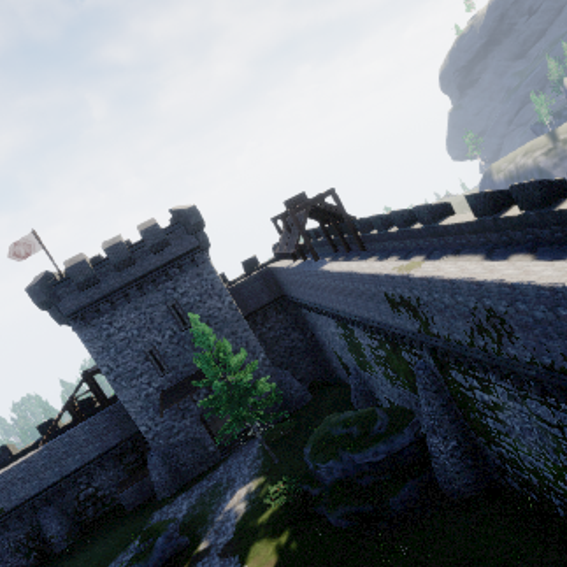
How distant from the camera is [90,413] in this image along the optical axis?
48594mm

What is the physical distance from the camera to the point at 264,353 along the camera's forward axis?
144 feet

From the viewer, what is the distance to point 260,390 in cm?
3540

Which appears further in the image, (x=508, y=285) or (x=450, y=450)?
(x=450, y=450)

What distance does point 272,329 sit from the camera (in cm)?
4668

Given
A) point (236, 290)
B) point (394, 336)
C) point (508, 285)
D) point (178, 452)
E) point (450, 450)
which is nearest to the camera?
point (508, 285)

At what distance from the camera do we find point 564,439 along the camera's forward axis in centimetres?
1491

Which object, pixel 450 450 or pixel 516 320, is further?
pixel 450 450

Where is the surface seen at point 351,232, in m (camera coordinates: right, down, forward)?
(4.26, -3.08, 33.63)

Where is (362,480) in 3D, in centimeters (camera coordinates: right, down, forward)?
(379, 909, 2615)

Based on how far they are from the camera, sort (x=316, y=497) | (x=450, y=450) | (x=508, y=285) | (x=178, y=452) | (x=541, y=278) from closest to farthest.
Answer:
(x=541, y=278)
(x=508, y=285)
(x=450, y=450)
(x=316, y=497)
(x=178, y=452)

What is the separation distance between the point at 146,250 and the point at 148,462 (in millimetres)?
14912

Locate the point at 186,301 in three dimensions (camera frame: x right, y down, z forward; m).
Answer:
(-6.53, 1.20, 42.48)

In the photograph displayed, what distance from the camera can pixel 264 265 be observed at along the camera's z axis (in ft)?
164

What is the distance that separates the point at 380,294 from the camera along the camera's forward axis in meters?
21.9

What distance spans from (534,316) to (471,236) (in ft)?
31.5

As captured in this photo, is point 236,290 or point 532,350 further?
point 236,290

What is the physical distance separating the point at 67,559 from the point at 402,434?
2761 cm

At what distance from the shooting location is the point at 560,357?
11.8 metres

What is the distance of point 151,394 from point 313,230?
16757 mm

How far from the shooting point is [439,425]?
893 inches

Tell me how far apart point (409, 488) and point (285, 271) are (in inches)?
729

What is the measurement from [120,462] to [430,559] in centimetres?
3042
